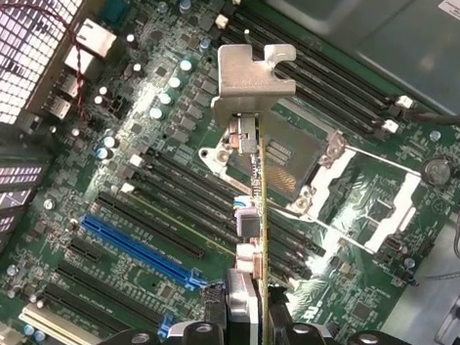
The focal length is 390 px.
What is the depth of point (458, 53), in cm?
21.7
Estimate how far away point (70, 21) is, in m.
0.247
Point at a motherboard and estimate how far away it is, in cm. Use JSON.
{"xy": [120, 242], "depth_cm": 28.8}
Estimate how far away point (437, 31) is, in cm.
21.1
